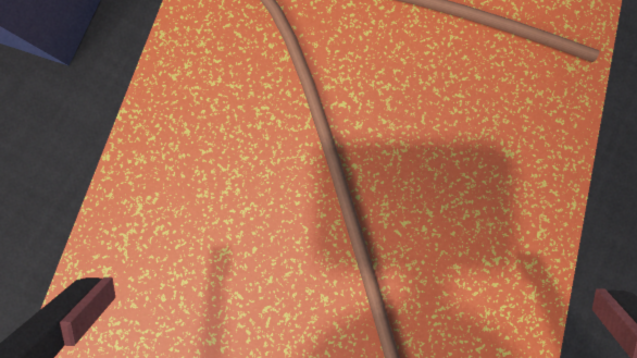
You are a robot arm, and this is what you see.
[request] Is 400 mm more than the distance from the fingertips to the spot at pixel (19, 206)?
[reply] Yes
